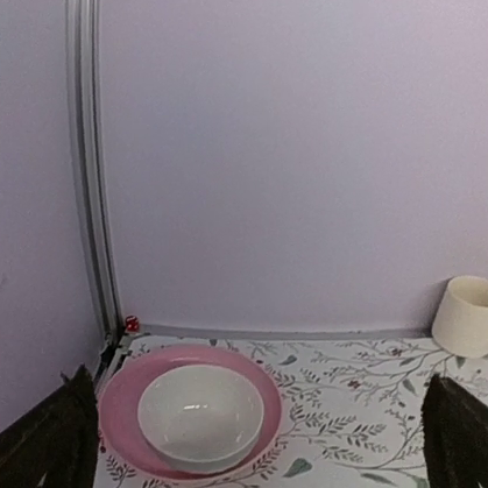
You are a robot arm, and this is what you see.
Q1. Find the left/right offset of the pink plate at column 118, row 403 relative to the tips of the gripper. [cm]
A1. left by 15.2 cm

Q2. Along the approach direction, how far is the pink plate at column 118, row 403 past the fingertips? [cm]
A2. about 18.1 cm

